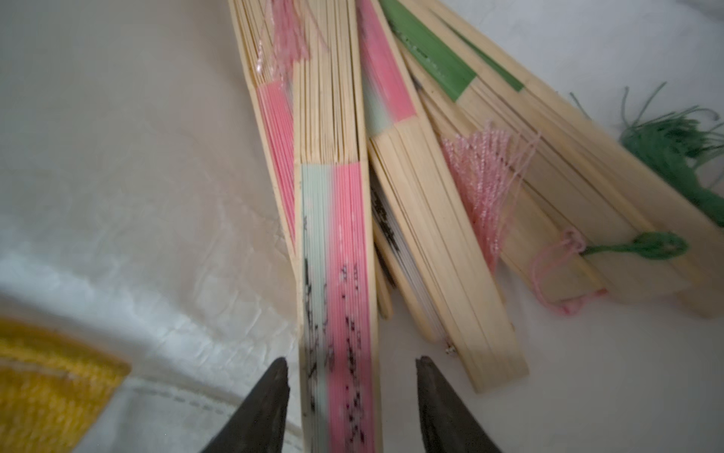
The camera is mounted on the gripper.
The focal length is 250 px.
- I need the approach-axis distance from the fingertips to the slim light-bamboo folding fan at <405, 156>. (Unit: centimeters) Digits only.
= 4.3
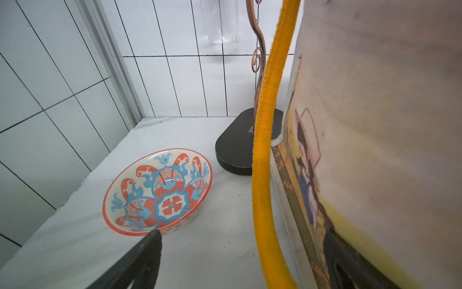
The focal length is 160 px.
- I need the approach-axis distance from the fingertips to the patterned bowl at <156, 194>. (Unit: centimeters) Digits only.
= 10.8
